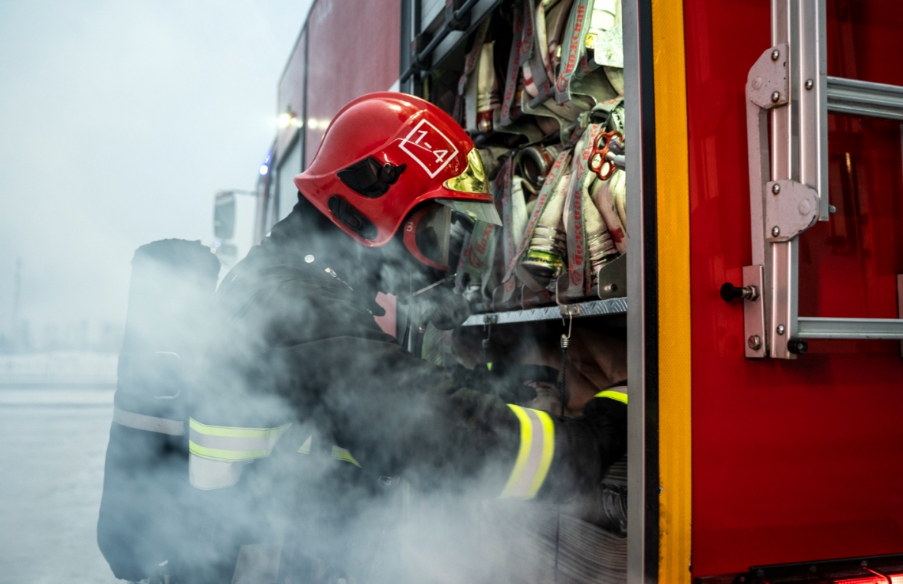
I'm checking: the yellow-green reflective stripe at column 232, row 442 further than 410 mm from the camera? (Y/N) Y.
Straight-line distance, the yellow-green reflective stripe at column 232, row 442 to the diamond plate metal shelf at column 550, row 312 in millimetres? 655 mm.
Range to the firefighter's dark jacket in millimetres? 931 mm.
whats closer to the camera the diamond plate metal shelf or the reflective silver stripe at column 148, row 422 The reflective silver stripe.
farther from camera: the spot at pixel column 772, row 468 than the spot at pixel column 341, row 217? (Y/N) N.
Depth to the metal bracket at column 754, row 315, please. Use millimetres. 830 mm.
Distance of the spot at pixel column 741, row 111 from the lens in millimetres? 871 mm.
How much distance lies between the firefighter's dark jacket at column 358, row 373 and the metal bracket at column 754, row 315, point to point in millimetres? 529 mm.
